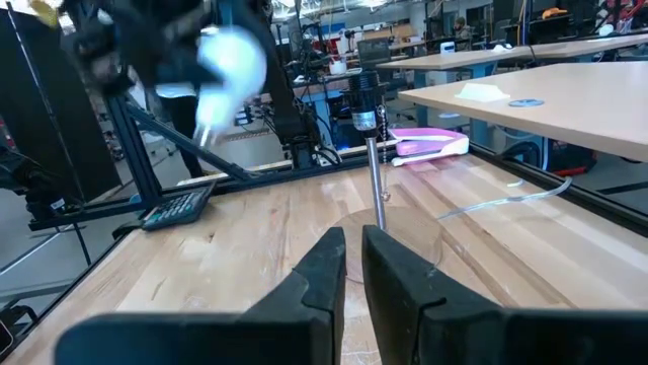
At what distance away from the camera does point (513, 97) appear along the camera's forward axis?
84.0cm

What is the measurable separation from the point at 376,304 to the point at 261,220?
50.2 cm

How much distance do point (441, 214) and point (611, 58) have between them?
2.491 m

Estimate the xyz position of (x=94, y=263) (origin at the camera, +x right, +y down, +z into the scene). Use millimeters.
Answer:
(-383, 134, 540)

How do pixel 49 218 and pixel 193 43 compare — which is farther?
pixel 49 218

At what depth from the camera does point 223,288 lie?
0.407m

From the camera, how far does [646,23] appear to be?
232.2 centimetres

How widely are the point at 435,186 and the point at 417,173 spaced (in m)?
0.072

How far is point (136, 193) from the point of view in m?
0.763

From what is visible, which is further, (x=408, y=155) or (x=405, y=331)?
(x=408, y=155)

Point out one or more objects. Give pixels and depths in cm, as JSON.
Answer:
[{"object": "bulb", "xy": [233, 59], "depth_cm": 24.9}]

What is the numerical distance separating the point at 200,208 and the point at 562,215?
58.5 centimetres

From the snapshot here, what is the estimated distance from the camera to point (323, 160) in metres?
0.757

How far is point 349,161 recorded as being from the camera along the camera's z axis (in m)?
0.746

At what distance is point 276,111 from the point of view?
2.301 ft

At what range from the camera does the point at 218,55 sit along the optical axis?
0.246 meters

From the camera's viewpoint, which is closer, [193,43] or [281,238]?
[193,43]

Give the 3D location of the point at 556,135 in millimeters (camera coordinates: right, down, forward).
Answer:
(412, -84, 571)
